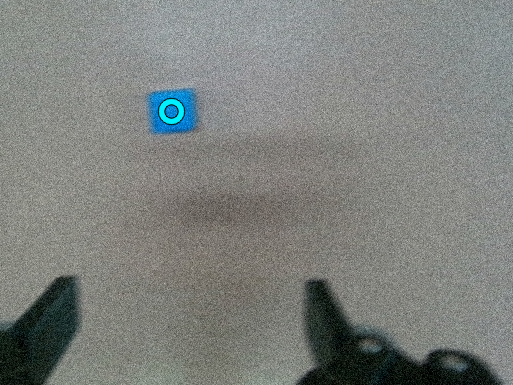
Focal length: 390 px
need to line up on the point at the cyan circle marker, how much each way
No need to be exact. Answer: Slide 5 centimetres left and 7 centimetres up.
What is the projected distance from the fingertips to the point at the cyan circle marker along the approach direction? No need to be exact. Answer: 32 centimetres in the pointing direction.
